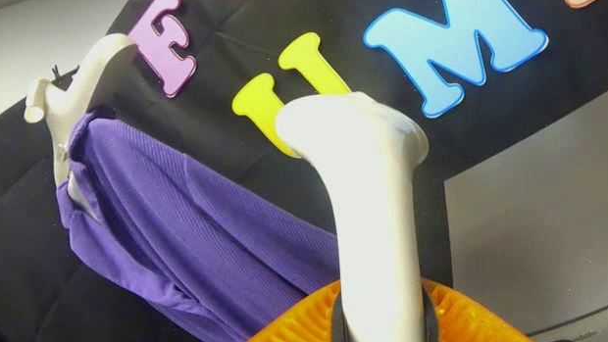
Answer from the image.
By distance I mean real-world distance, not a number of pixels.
direct distance the spot at (407,291)–the spot at (266,131)	83.6 cm
3D distance between the spot at (373,267) and the white garment steamer near (372,249)	0.8 cm
the spot at (155,99) depth value	99.8 cm
the spot at (266,131) distance from lens	91.0 cm
